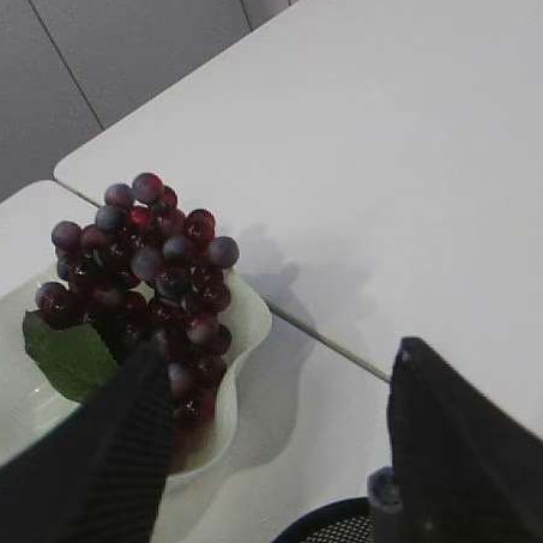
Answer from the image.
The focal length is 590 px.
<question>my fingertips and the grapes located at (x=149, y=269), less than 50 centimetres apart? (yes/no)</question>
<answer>Yes</answer>
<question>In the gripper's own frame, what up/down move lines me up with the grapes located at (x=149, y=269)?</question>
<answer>8.2 centimetres down</answer>
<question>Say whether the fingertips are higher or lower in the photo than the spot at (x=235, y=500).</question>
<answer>Higher</answer>
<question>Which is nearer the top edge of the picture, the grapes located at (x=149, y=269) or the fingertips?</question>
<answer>The grapes located at (x=149, y=269)</answer>
